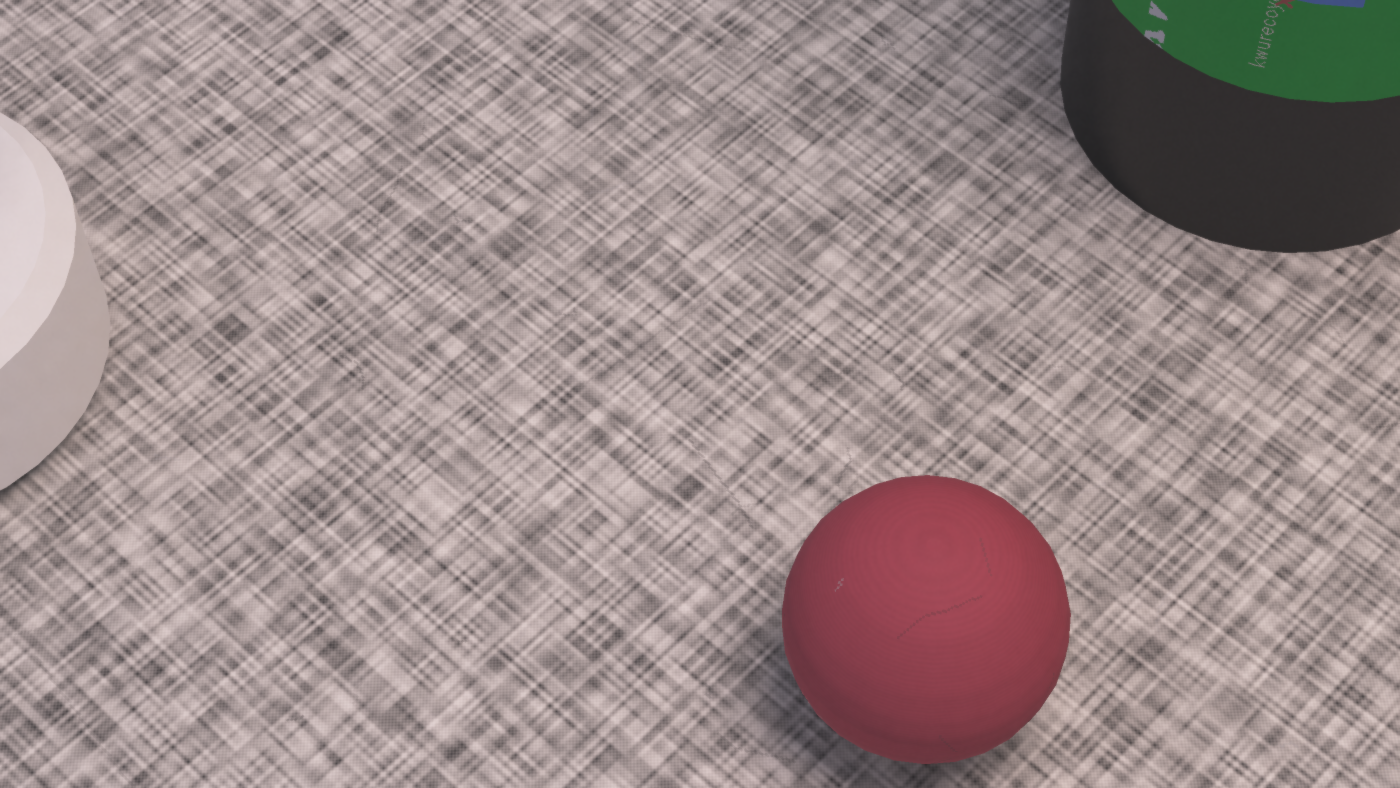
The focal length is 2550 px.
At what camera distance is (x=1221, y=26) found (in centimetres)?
40.5

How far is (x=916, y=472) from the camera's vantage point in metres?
0.420

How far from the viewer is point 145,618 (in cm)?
40.7

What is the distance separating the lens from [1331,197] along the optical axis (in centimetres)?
43.2

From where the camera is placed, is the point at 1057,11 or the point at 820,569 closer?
the point at 820,569

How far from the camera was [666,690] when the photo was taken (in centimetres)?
39.8

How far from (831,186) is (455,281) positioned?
6.9cm

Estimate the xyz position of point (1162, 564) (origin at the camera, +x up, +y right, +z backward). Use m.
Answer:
(-0.027, 0.074, -0.410)

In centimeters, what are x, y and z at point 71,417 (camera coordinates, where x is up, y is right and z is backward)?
(-0.4, -10.4, -42.1)

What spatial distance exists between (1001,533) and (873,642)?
25mm

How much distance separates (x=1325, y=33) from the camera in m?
0.399

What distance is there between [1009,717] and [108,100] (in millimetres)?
209

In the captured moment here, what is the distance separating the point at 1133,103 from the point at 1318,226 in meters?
0.039

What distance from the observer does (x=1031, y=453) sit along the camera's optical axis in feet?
1.384

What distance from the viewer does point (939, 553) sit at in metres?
0.362

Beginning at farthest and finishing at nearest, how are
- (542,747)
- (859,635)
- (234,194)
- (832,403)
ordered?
(234,194) → (832,403) → (542,747) → (859,635)

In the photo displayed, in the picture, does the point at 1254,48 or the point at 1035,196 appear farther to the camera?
the point at 1035,196
